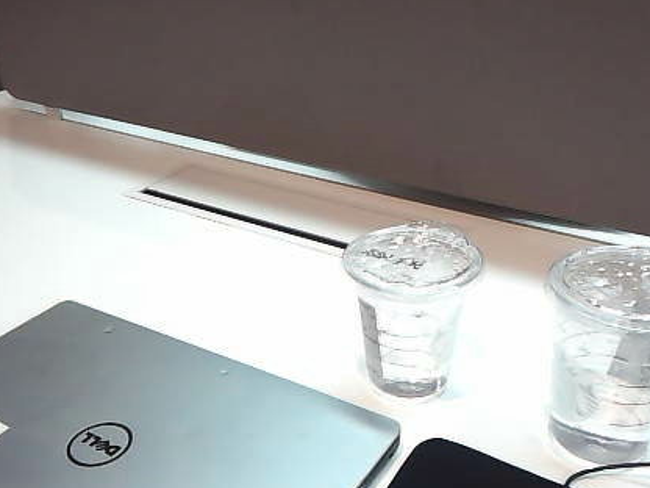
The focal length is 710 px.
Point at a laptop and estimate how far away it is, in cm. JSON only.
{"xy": [147, 473], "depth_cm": 43.5}
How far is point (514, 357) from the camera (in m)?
0.564
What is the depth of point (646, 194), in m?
0.669
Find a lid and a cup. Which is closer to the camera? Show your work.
Lid: at (630, 287), depth ≈ 41.8 cm
Cup: at (411, 271), depth ≈ 46.3 cm
Comparison: 41.8 < 46.3
Closer to the camera: lid
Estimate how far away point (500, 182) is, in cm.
74.3
